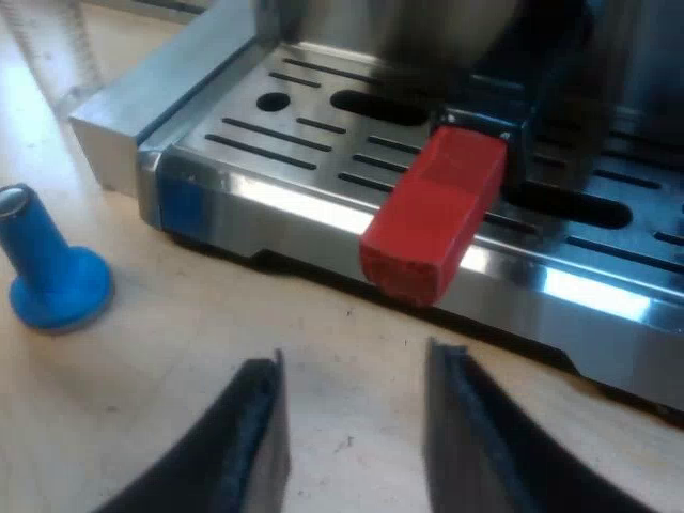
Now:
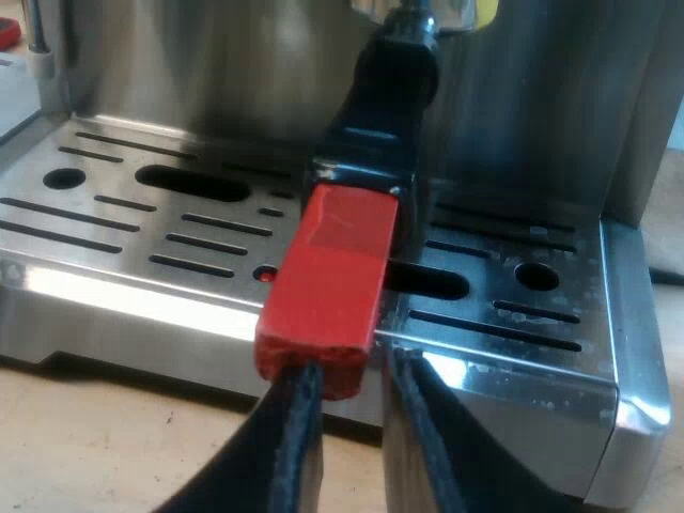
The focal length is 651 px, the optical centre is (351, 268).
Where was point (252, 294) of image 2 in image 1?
hidden
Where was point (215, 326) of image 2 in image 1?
hidden
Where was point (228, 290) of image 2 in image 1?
hidden
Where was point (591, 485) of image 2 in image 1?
out of view
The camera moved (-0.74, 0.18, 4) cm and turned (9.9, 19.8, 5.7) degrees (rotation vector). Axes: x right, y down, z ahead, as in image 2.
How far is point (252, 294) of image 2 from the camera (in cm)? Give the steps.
In image 1: hidden, so can't triangulate
Depth ~ 26.1 cm
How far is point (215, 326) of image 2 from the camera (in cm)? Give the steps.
In image 1: hidden, so can't triangulate
Depth ~ 25.0 cm
